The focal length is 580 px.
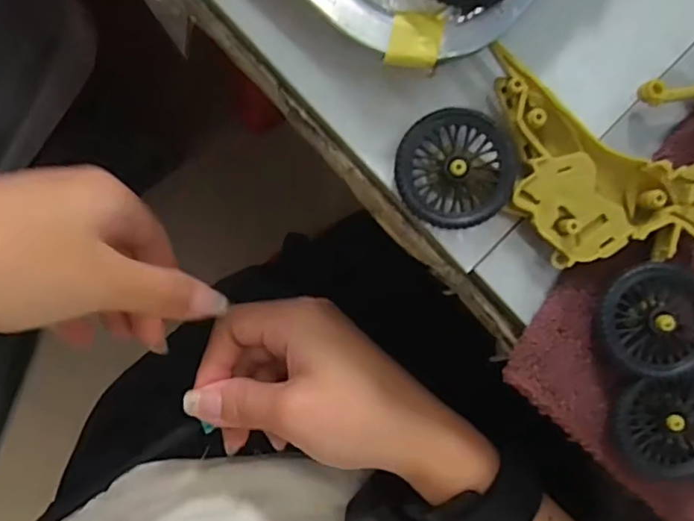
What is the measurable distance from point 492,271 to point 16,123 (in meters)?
0.333

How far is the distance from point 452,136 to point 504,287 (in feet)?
0.179

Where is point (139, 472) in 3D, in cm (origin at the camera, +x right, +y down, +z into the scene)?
(-11.1, 11.4, 31.6)

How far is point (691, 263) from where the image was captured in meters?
0.204

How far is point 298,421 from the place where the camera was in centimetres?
24.5

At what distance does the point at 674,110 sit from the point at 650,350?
3.39 inches

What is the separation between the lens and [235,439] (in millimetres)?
284

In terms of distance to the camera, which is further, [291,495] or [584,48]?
[291,495]

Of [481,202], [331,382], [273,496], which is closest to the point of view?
[481,202]

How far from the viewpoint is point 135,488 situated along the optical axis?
0.312 meters

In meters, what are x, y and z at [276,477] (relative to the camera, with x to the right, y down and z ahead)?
(-0.037, 0.114, 0.308)

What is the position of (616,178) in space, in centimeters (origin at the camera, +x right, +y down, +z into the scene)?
(9.0, -2.7, 19.2)

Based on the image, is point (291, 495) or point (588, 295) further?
point (291, 495)

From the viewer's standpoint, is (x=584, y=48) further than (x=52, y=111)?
No

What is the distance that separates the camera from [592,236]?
192mm

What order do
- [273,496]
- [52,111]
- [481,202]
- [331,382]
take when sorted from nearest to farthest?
[481,202], [331,382], [273,496], [52,111]

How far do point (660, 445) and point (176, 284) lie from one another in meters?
0.185

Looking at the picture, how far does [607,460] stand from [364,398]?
96mm

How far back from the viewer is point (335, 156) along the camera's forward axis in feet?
0.659

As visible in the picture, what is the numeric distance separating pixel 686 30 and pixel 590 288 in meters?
0.104

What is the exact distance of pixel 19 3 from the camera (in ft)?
1.050

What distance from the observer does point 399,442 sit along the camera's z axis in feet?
0.798

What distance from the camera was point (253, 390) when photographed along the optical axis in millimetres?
261
